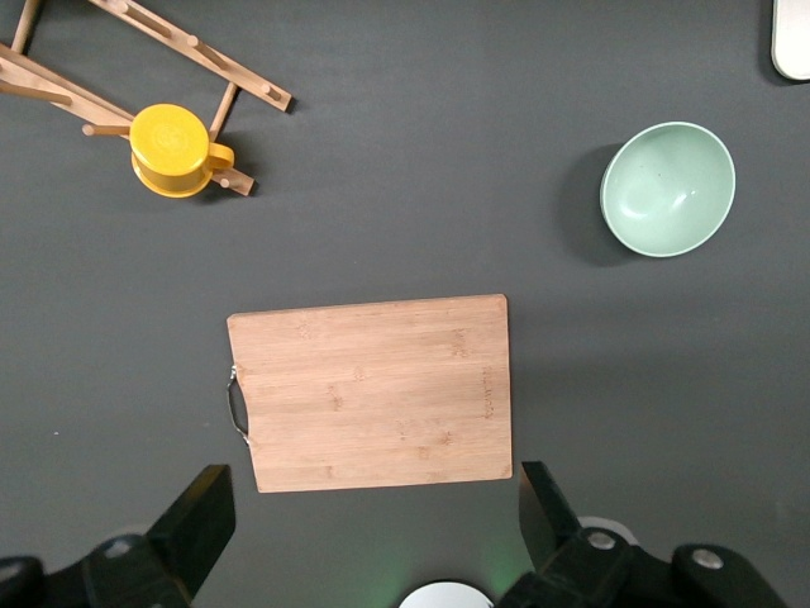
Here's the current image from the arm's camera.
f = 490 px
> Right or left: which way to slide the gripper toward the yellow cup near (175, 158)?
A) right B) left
B
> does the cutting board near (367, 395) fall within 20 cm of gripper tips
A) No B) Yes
A
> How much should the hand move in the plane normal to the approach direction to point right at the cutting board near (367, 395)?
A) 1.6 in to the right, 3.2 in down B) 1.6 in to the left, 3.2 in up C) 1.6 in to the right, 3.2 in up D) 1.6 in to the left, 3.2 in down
D
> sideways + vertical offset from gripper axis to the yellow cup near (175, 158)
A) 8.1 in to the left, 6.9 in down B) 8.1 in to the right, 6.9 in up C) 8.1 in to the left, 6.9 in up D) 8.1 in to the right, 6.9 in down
C
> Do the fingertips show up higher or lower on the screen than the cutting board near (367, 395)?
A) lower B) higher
A
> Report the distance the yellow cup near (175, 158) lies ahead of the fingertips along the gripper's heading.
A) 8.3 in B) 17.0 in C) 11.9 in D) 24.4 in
C
